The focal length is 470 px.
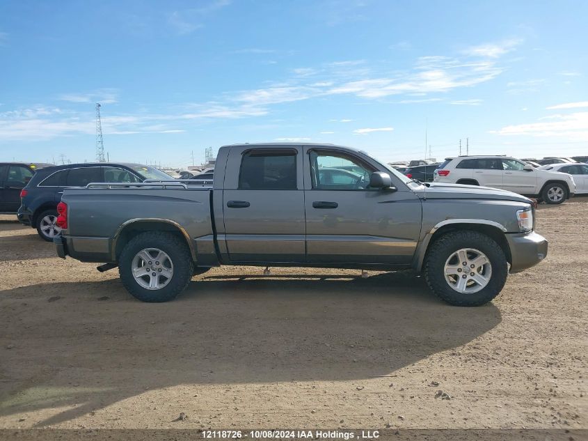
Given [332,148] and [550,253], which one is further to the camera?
[550,253]

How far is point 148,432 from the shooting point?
3.05 m

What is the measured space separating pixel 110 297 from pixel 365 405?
4015 millimetres

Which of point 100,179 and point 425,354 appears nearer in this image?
point 425,354

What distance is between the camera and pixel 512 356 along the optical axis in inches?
163

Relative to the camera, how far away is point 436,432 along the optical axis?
3029 mm

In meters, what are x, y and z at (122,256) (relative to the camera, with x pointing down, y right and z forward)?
(0.43, -2.09, 5.78)

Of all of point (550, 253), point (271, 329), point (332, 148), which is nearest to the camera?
point (271, 329)

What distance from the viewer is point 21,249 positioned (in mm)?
9742

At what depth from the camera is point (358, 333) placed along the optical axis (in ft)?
15.4

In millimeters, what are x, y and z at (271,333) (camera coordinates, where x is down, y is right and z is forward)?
(1126, -222, 4738)

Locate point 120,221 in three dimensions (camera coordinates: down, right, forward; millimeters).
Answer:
(17, -2125, 5793)

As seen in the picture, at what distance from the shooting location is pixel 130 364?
4.07 m

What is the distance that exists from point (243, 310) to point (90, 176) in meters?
6.89

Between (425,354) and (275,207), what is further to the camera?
(275,207)

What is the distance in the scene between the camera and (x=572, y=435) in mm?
2979

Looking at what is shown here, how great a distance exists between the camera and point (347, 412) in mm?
3258

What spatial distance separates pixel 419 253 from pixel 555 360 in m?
1.84

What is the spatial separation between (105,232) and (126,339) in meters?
1.70

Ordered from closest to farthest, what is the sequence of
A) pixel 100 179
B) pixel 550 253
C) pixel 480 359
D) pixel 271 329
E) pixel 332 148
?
pixel 480 359
pixel 271 329
pixel 332 148
pixel 550 253
pixel 100 179

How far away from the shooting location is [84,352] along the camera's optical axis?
4.34 m

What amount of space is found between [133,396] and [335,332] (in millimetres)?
2018

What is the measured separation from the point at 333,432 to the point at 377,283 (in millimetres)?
3746
